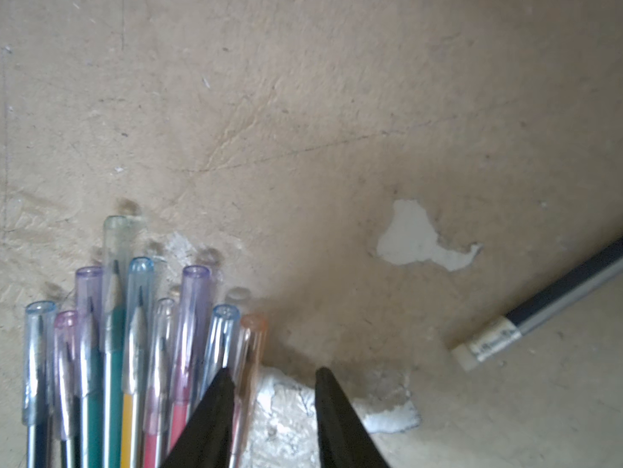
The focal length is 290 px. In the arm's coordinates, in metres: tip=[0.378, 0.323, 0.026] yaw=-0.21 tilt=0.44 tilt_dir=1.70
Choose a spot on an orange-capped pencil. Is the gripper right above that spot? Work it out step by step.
Orange-capped pencil: at (251, 335)
Going straight down, the gripper lands at: (278, 366)
Error right in the image ≈ -0.010 m
Error up in the image ≈ 0.011 m
Image right, in the arm's axes = (cos(yaw), sin(yaw)) = (cos(-0.21), sin(-0.21)) = (0.978, -0.208)
Image up, in the arm's axes = (-sin(yaw), cos(yaw)) = (0.208, 0.978)
Move = error right * image right + error up * image up = -0.010 * (0.978, -0.208) + 0.011 * (0.208, 0.978) = (-0.007, 0.013) m
Goal = tip + move = (0.378, 0.323) + (-0.007, 0.013) = (0.371, 0.336) m
Length of the move = sqrt((-0.007)^2 + 0.013^2) = 0.015 m
Lined up (within 0.02 m)? 0.015 < 0.02, so yes
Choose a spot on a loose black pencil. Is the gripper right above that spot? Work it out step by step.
Loose black pencil: at (590, 272)
Going straight down, the gripper lands at: (278, 366)
Error right in the image ≈ 0.095 m
Error up in the image ≈ 0.038 m
Image right, in the arm's axes = (cos(yaw), sin(yaw)) = (cos(-0.21), sin(-0.21)) = (0.978, -0.208)
Image up, in the arm's axes = (-sin(yaw), cos(yaw)) = (0.208, 0.978)
Move = error right * image right + error up * image up = 0.095 * (0.978, -0.208) + 0.038 * (0.208, 0.978) = (0.101, 0.017) m
Goal = tip + move = (0.378, 0.323) + (0.101, 0.017) = (0.479, 0.340) m
Length of the move = sqrt(0.101^2 + 0.017^2) = 0.102 m
Lined up (within 0.02 m)? 0.102 >= 0.02, so no
